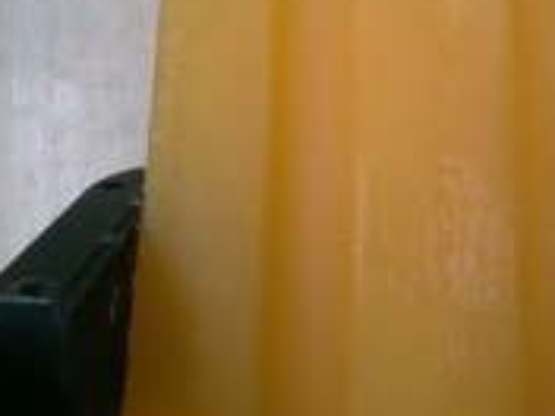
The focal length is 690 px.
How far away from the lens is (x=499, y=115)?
7.6cm

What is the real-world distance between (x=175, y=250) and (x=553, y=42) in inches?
1.98

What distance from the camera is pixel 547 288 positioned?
0.07 m

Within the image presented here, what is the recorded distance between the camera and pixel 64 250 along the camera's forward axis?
0.07 meters

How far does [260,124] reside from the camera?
0.08 meters

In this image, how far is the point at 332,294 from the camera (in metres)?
0.08

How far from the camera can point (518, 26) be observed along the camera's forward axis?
78mm

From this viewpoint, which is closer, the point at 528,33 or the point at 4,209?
the point at 528,33

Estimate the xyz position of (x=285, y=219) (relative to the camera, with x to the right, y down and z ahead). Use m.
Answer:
(0.001, 0.001, 0.078)

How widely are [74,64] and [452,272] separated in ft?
0.48

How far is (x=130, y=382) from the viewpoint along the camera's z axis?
0.08 metres

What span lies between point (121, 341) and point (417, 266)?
0.110 ft

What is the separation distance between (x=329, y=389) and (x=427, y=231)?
2.0 centimetres

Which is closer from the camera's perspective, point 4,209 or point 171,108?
point 171,108

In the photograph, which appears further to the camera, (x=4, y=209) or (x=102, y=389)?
(x=4, y=209)

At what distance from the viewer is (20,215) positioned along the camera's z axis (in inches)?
7.41

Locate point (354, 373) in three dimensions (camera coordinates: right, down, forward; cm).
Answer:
(0.8, 1.8, 7.4)
